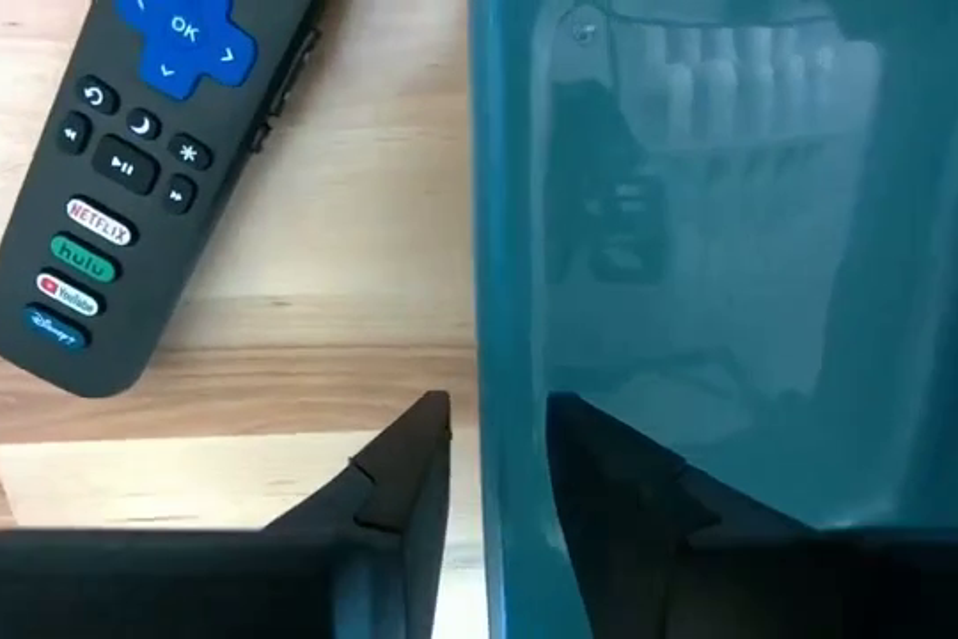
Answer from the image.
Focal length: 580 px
(1) If the camera pans steadily, which direction, right or left, keeps the black remote in view the longest?
A: left
B: right
Solution: A
(2) If this photo were printed on thin paper, held up to a light and viewed from the back, on which side would the black remote be: right or left?
A: left
B: right
Solution: B
